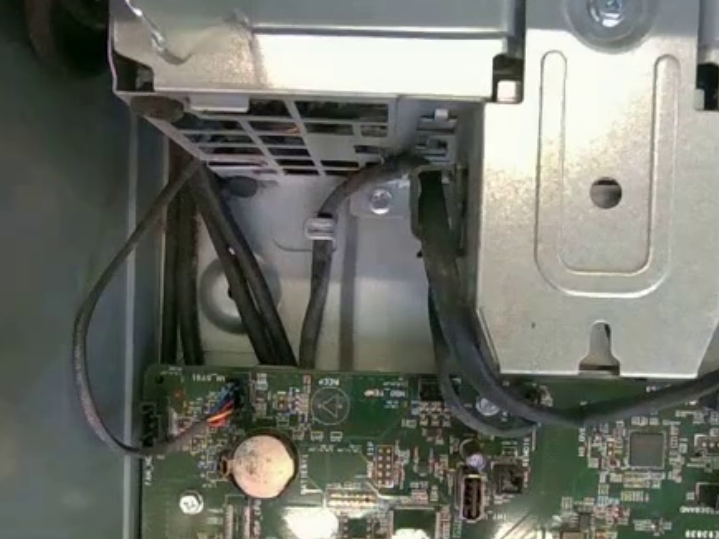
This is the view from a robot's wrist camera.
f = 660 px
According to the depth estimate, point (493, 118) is thirteen centimetres from the camera.
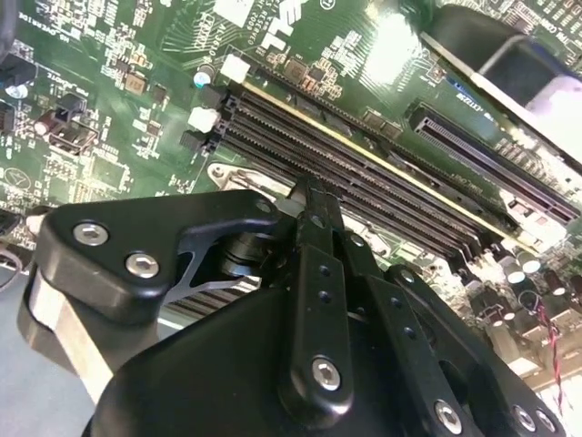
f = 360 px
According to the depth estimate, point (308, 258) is nine centimetres from the camera.
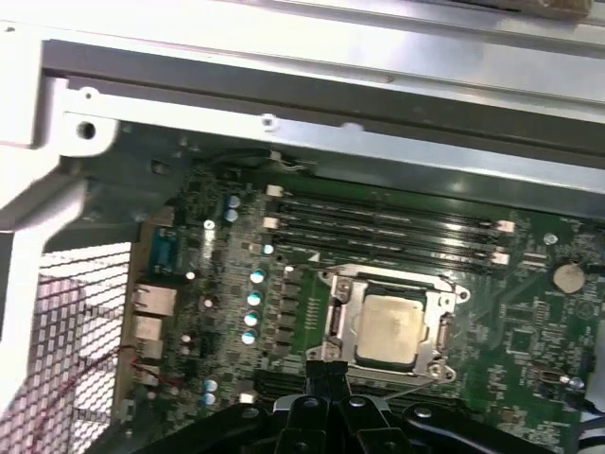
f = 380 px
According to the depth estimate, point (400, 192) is twenty-five centimetres from the camera.
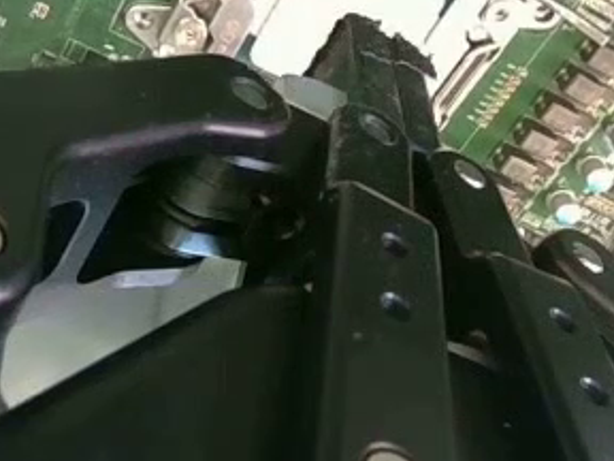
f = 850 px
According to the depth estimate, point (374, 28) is fifteen centimetres from the camera.
